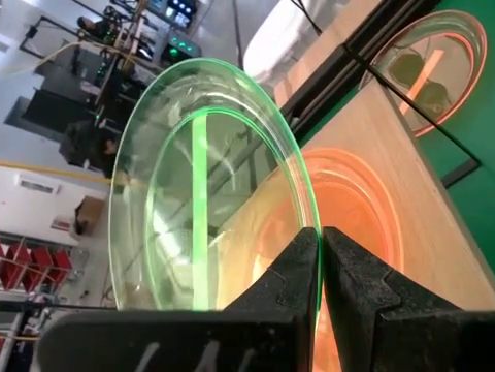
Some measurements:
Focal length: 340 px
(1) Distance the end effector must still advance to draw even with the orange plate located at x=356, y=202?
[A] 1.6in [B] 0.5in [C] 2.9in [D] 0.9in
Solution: [C] 2.9in
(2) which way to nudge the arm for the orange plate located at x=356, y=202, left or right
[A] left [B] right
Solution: [B] right
